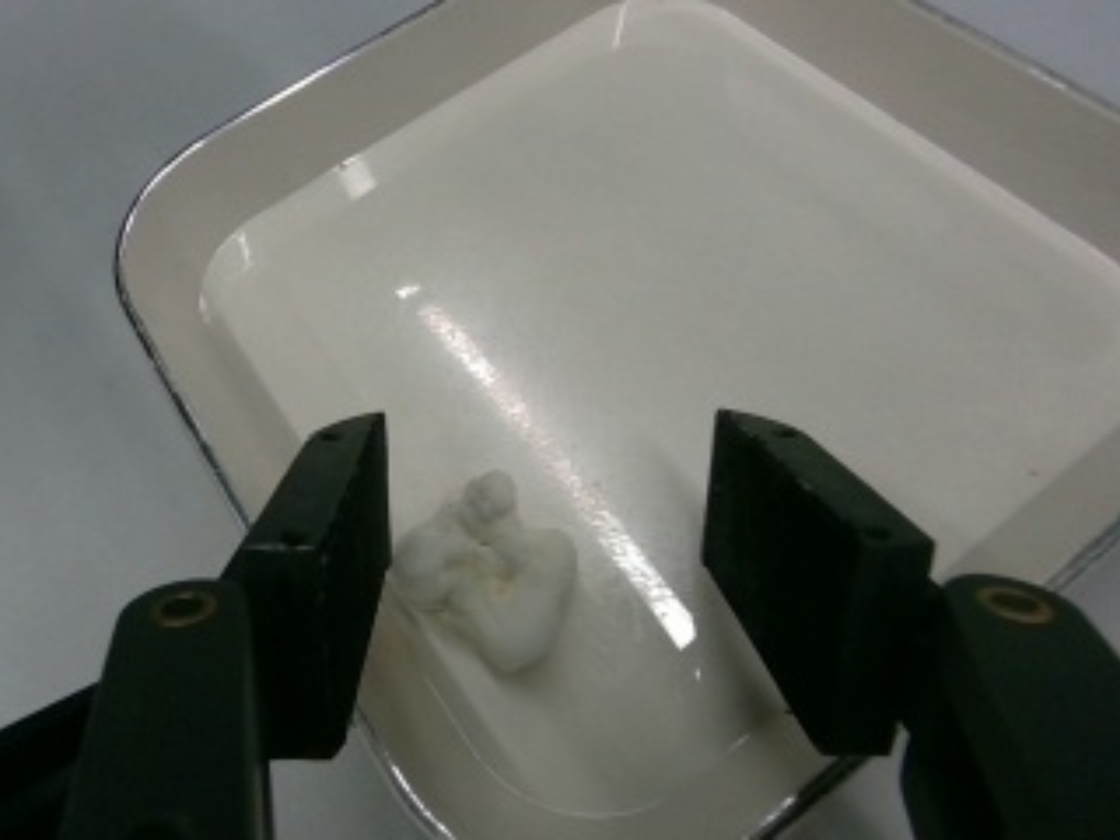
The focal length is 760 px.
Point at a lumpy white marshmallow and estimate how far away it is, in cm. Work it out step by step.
Position in the image: (484, 572)
Endpoints: (435, 515), (554, 634)
Size in pixels = sqrt((554 - 435)^2 + (634 - 515)^2) = 168 px
Real size ≈ 2.4 cm
Distance from the camera = focal length * real size / size in pixels = 760 * 2.4 / 168 = 10.9 cm
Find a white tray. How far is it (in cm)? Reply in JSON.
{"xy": [596, 218], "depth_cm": 14.8}
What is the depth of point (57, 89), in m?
0.20
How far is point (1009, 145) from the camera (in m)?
0.13
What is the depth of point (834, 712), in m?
0.07
